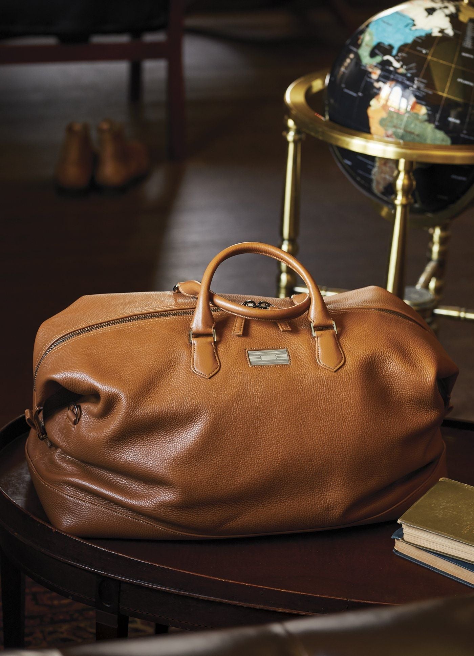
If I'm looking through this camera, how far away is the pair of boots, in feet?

Around 11.7 ft.

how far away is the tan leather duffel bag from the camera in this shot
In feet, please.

Around 4.6 ft.

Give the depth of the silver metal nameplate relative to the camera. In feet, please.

Around 4.7 ft.

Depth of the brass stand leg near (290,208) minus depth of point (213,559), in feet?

Around 2.3 ft.

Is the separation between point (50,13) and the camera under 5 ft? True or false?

False.

